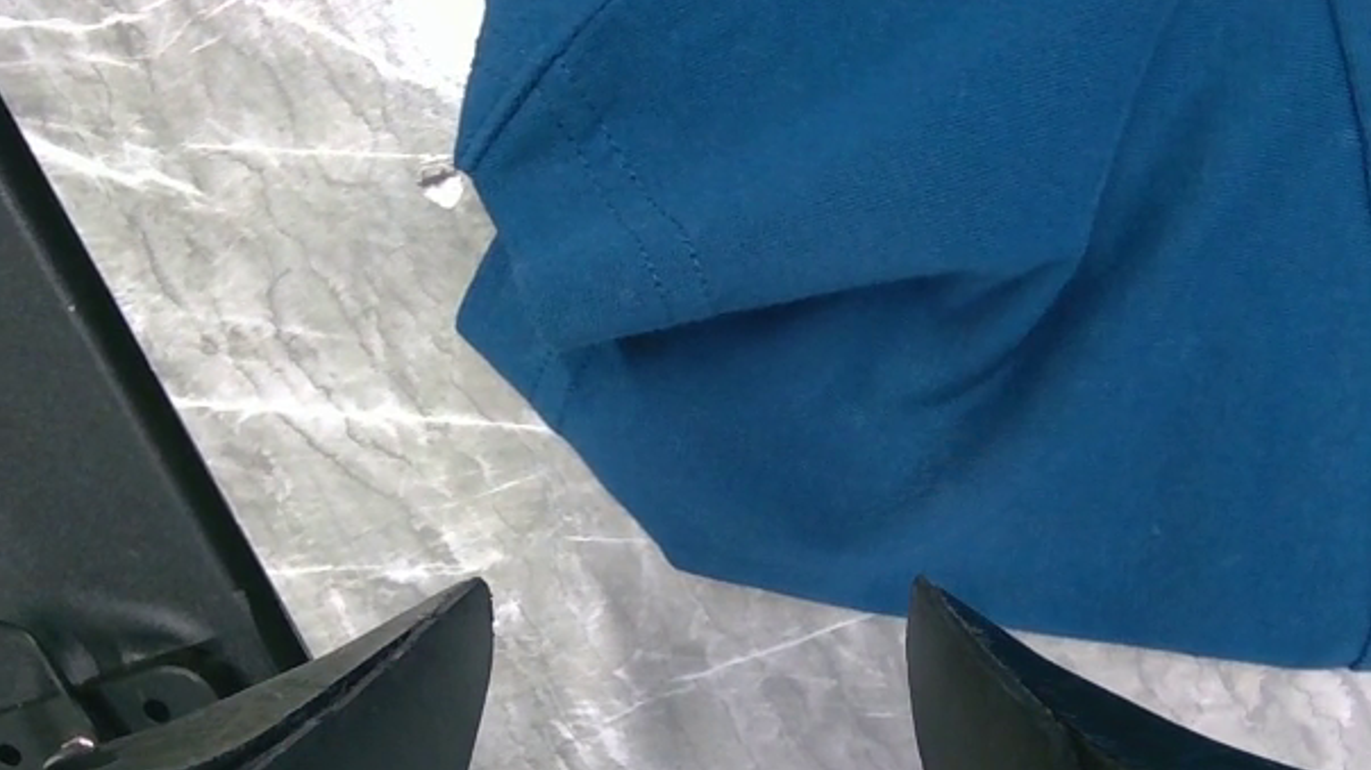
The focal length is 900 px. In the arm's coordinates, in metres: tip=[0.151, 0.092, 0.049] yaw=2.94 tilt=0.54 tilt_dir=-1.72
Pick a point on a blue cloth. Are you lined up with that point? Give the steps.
Blue cloth: at (1004, 275)
Spot straight below the gripper: (707, 527)
Gap right in the image ≈ 0.051 m
Gap up in the image ≈ 0.051 m
Image right, in the arm's axes = (cos(yaw), sin(yaw)) = (cos(2.94), sin(2.94)) = (-0.980, 0.200)
Image up, in the arm's axes = (-sin(yaw), cos(yaw)) = (-0.200, -0.980)
Move = gap right · image right + gap up · image up = 0.051 · (-0.980, 0.200) + 0.051 · (-0.200, -0.980) = (-0.060, -0.040) m
Goal = tip + move = (0.151, 0.092) + (-0.060, -0.040) = (0.091, 0.052) m
Length of the move = √((-0.060)² + (-0.040)²) = 0.072 m
Lined up (within 0.02 m)? 0.072 ≥ 0.02, so no
